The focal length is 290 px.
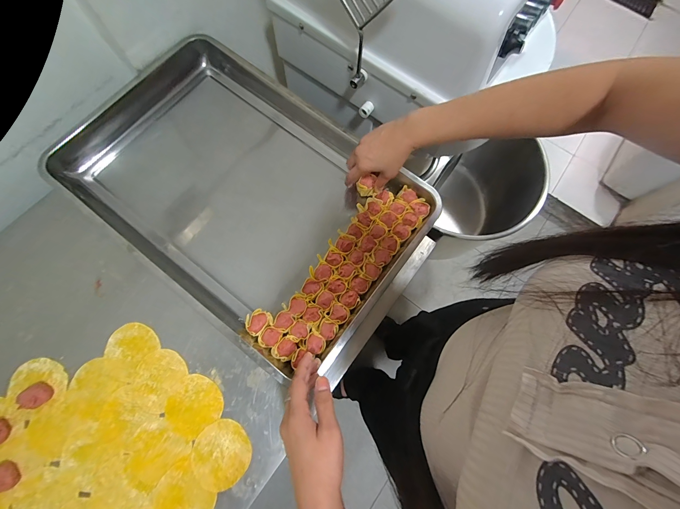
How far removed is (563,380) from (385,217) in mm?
365

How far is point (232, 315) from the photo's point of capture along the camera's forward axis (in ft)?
1.491

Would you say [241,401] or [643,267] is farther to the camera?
[241,401]

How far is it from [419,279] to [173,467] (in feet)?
3.602

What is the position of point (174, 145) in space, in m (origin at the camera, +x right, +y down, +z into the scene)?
(-0.322, -0.212, 0.555)

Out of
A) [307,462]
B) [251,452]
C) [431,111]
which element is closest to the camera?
[307,462]

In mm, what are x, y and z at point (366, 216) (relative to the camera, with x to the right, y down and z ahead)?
(45, -64, 485)

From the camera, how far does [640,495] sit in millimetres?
109

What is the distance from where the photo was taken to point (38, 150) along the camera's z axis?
494 millimetres

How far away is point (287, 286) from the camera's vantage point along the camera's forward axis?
48.6 cm

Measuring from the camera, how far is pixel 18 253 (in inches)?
18.91

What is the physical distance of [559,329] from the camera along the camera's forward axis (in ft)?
0.533

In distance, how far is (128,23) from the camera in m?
0.485

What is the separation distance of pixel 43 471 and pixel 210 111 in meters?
0.631

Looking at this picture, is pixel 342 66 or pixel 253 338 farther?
pixel 342 66

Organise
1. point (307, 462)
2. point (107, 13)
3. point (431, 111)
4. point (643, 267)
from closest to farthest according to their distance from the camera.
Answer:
1. point (643, 267)
2. point (307, 462)
3. point (431, 111)
4. point (107, 13)

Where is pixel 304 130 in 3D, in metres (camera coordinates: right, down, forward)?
(-0.068, -0.240, 0.553)

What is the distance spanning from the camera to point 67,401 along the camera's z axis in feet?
1.369

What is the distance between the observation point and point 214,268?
1.604 feet

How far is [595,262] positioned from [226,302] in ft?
1.498

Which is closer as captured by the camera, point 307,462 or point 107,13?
point 307,462

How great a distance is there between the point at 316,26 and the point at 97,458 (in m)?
0.790

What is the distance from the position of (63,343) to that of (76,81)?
17.67 inches
